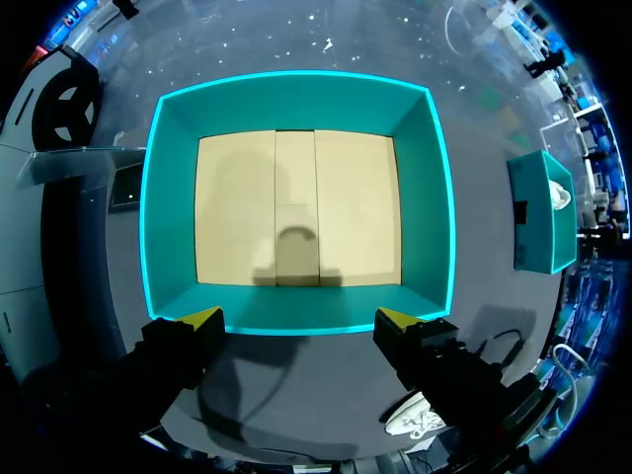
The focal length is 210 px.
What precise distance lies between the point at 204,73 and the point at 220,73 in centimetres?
4.5

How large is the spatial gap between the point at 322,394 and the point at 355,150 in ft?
1.567

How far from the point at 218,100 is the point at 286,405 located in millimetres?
572

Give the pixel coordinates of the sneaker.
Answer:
[414,416]

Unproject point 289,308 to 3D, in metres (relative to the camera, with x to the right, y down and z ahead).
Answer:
(-0.022, 0.090, 0.245)

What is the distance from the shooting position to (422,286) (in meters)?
0.266

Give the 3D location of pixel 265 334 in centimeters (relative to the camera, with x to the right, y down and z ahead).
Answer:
(-4.3, 10.1, 19.4)

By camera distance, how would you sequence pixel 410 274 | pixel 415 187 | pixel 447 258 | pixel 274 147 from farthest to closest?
pixel 274 147, pixel 410 274, pixel 415 187, pixel 447 258

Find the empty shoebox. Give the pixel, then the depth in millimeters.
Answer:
[297, 99], 245 millimeters

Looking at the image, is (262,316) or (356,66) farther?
(356,66)

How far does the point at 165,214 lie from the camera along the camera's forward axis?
24.1 cm

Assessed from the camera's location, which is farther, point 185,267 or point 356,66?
point 356,66

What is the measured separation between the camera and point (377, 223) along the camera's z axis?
1.097ft

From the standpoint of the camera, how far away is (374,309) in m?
0.234

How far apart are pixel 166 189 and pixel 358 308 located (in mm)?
303

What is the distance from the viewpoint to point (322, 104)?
10.11 inches

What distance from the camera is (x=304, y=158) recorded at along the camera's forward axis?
329 millimetres

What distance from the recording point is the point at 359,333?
13.44 inches

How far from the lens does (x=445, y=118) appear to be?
0.344 meters
